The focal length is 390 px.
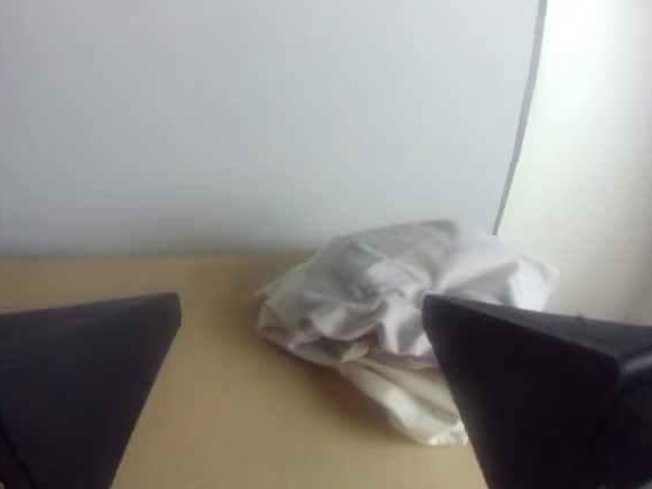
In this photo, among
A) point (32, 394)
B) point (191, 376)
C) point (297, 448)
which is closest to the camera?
point (32, 394)

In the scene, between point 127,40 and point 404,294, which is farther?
point 127,40

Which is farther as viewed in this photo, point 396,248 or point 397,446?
point 396,248

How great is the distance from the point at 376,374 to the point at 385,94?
1.481 ft

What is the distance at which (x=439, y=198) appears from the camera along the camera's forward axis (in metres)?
0.752

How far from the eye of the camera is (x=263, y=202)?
677 millimetres

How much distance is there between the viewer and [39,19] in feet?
1.346

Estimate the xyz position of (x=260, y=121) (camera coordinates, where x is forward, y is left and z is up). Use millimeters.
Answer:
(596, 103, 194)

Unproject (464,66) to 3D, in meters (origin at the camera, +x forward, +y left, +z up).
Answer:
(0.609, -0.248, 0.306)

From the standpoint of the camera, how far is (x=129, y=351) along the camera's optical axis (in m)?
0.077

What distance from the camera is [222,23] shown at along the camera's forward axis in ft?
1.625

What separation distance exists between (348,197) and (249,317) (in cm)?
31.9

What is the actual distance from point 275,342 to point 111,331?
37.9 cm

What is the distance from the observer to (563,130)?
0.728 metres

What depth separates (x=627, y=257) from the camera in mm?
1071

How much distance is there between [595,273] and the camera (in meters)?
1.057

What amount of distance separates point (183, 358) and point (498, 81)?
2.248ft
